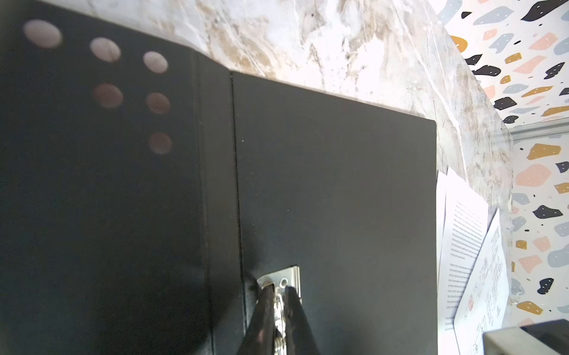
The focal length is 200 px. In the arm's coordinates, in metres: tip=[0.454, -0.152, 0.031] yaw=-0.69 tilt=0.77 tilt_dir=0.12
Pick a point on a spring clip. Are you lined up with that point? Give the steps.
Spring clip: pixel (290, 275)
Spot straight below the gripper: (266, 293)
Error right in the picture ≈ 0.014 m
Error up in the picture ≈ 0.006 m
Picture right, in the arm's axes = (cos(yaw), sin(yaw)) = (cos(-0.69), sin(-0.69)) = (0.771, -0.637)
Picture up, in the arm's axes = (-sin(yaw), cos(yaw)) = (0.637, 0.771)
Move = error right × picture right + error up × picture up = 0.014 × (0.771, -0.637) + 0.006 × (0.637, 0.771) = (0.015, -0.004) m
New position = tip + move = (0.454, -0.152) + (0.015, -0.004) = (0.469, -0.156) m
Length of the move = √(0.015² + (-0.004)²) = 0.016 m
Lined up (within 0.02 m)? 0.016 < 0.02, so yes
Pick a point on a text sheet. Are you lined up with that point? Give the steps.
Text sheet: pixel (461, 234)
Spot straight below the gripper: (266, 293)
Error right in the picture ≈ 0.333 m
Error up in the picture ≈ -0.001 m
Picture right, in the arm's axes = (cos(yaw), sin(yaw)) = (cos(-0.69), sin(-0.69)) = (0.771, -0.637)
Picture up, in the arm's axes = (-sin(yaw), cos(yaw)) = (0.637, 0.771)
Move = error right × picture right + error up × picture up = 0.333 × (0.771, -0.637) + (-0.001) × (0.637, 0.771) = (0.256, -0.213) m
New position = tip + move = (0.454, -0.152) + (0.256, -0.213) = (0.710, -0.365) m
Length of the move = √(0.256² + (-0.213)²) = 0.333 m
Lined up (within 0.02 m)? 0.333 ≥ 0.02, so no
